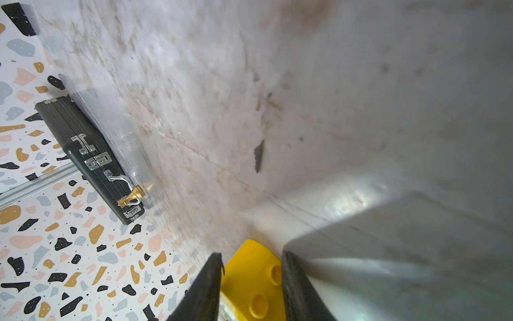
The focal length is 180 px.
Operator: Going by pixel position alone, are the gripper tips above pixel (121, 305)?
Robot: yes
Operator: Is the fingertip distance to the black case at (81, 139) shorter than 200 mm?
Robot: no
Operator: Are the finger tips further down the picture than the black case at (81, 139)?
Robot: yes
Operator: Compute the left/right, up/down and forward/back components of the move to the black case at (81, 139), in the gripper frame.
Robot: left 340 mm / down 37 mm / forward 265 mm
